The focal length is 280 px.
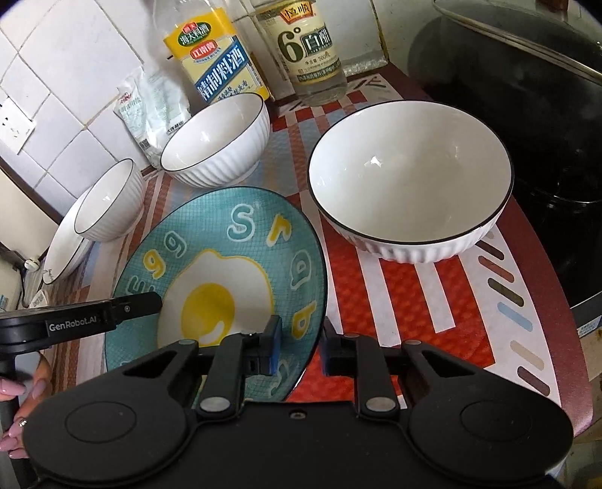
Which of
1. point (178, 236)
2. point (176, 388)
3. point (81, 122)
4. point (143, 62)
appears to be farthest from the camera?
point (81, 122)

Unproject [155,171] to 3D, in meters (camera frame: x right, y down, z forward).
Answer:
(-0.215, -0.136, 0.373)

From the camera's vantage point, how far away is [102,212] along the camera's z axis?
32.0 centimetres

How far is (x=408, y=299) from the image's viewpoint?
0.161 metres

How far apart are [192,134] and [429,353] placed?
0.307 meters

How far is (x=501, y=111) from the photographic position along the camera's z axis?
0.158 m

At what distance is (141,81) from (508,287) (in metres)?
0.452

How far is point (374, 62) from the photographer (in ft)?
0.996

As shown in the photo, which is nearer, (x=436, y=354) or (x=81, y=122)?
(x=436, y=354)

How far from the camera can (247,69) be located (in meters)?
0.249

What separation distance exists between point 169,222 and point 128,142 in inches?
9.98

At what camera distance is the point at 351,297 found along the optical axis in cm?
17.5

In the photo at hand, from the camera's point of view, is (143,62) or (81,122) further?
(81,122)

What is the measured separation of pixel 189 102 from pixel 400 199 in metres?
0.304

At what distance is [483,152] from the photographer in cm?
12.8

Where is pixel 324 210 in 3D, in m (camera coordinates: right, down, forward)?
(0.014, -0.025, 0.137)

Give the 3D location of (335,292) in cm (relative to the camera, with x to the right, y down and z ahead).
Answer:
(2.5, 2.0, 18.1)

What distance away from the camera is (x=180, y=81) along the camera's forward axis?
28.5cm

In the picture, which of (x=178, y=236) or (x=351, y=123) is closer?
(x=351, y=123)

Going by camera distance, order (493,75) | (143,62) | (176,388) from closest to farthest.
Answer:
(176,388) < (493,75) < (143,62)

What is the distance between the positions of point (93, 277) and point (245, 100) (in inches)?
11.79

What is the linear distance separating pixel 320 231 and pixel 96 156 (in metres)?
0.426

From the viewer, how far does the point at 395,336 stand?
15.3cm
